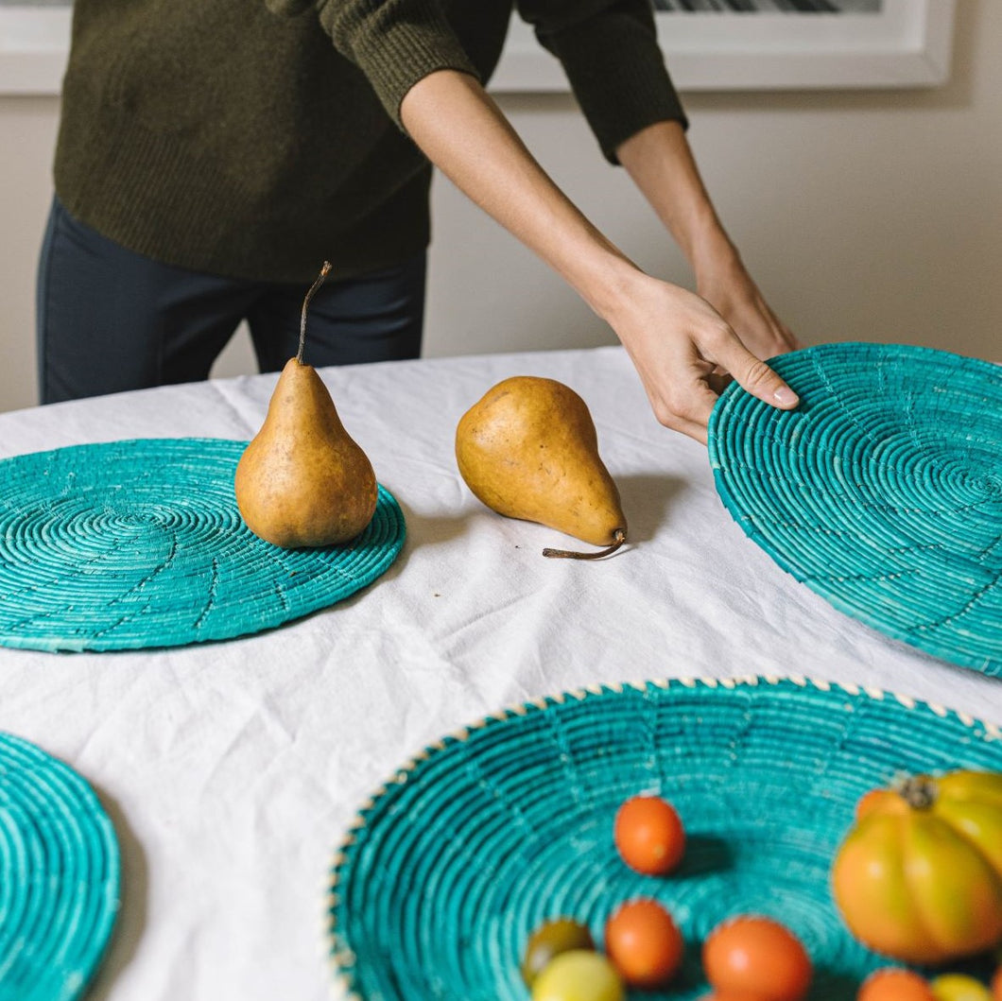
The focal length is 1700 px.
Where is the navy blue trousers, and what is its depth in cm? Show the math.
Position in the image: (199, 317)
Endpoints: (37, 314), (422, 319)
Apparent size = sqrt((422 - 37)**2 + (319 - 314)**2) = 385 px
Physical size ~ 31.8 cm
Depth = focal length * physical size / apparent size = 1700 * 31.8 / 385 = 140.4 cm
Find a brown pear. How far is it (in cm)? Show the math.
Position in the image: (303, 465)
Endpoints: (307, 545), (326, 265)
Apparent size = sqrt((326 - 307)**2 + (545 - 265)**2) = 281 px
Physical size ~ 15.8 cm
Depth = focal length * physical size / apparent size = 1700 * 15.8 / 281 = 95.6 cm
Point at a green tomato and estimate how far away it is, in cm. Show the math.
Position in the image: (553, 945)
Endpoints: (522, 966), (586, 924)
Apparent size = sqrt((586 - 522)**2 + (966 - 924)**2) = 77 px
Physical size ~ 3.0 cm
Depth = focal length * physical size / apparent size = 1700 * 3.0 / 77 = 66.2 cm
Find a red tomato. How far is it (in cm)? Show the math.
Position in the image: (644, 943)
Endpoints: (629, 901), (658, 986)
Apparent size = sqrt((658 - 629)**2 + (986 - 901)**2) = 90 px
Physical size ~ 3.6 cm
Depth = focal length * physical size / apparent size = 1700 * 3.6 / 90 = 68.0 cm
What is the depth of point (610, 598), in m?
0.94
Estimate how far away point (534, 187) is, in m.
1.08
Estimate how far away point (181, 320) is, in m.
1.41
